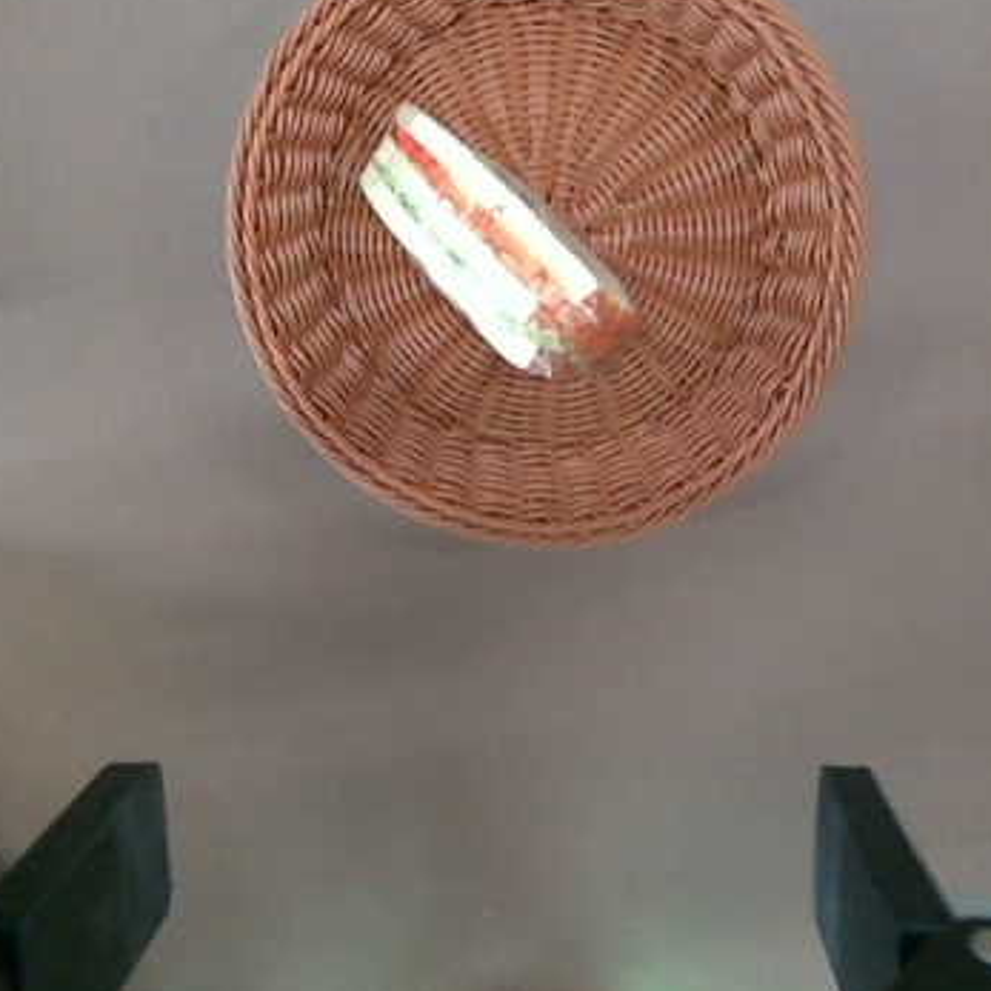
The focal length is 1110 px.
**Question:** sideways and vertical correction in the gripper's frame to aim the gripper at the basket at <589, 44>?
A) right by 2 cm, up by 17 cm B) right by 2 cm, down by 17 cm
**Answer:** A

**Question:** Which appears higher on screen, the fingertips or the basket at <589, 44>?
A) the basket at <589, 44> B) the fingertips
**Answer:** A

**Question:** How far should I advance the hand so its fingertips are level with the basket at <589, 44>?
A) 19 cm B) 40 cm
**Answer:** B

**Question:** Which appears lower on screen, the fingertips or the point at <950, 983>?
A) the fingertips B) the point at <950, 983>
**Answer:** B

